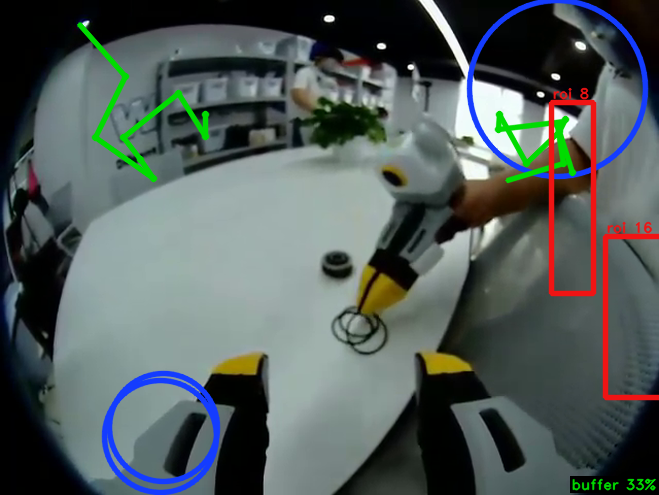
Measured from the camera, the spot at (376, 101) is 3.515 m away.
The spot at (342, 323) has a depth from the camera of 0.232 m.
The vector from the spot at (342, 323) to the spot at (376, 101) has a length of 4.568 m.
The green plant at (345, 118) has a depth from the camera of 0.759 m.
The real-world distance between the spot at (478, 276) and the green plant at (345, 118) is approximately 0.762 m.
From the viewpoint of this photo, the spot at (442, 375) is 0.078 m away.
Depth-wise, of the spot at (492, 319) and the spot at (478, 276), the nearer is the spot at (492, 319).
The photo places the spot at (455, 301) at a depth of 0.257 m.
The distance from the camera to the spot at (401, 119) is 4.126 m.
